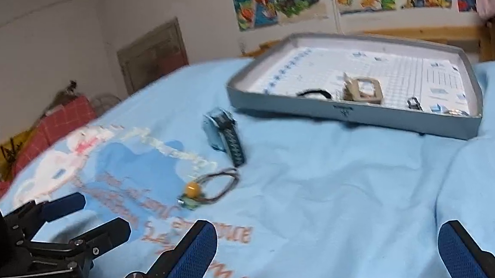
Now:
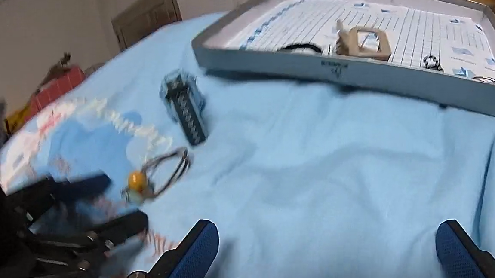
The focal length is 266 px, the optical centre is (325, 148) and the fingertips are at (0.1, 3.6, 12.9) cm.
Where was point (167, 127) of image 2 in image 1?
[209, 154]
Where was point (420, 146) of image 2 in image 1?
[405, 161]
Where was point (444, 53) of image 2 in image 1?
[424, 94]
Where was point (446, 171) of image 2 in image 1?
[421, 177]
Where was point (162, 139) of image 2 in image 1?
[205, 163]
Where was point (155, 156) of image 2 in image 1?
[202, 174]
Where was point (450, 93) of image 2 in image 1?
[427, 124]
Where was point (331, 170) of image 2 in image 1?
[345, 178]
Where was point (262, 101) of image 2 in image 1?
[288, 134]
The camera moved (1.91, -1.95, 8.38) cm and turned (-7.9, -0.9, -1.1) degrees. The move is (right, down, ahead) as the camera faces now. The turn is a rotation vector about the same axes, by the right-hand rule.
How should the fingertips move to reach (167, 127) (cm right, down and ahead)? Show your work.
In image 1: (209, 154)
Lens distortion: too large to triangulate
Depth by eye ≈ 24.3 cm
Right of the camera ≈ -16.6 cm
Down from the camera ≈ -2.1 cm
Offset = (right, down, depth) - fingertips = (-16.6, -2.1, 24.3) - (0.1, 3.6, 12.9) = (-16.7, -5.7, 11.4) cm
Would the fingertips close on that exact spot? no
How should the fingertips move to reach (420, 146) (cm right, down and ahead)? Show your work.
In image 1: (405, 161)
Lens distortion: small
Without the rotation = (405, 161) rotated by (7.9, 0.9, 1.1) degrees = (410, 126)
Parallax in y = 126 - 146 = -20 px
Pixels from centre = 126 - 148 = -22 px
Depth = (focal length · move down - pixels from centre · move ahead) / parallax = (266 · (-1.95) - (-22) · 8.38) / (-20) = (-518.7 - (-184.36)) / (-20) = -334.34 / (-20) = 16.7 cm
Right of the camera ≈ 6.3 cm
Down from the camera ≈ -0.1 cm
Offset = (right, down, depth) - fingertips = (6.3, -0.1, 16.7) - (0.1, 3.6, 12.9) = (6.2, -3.7, 3.8) cm
Would the fingertips close on that exact spot? no
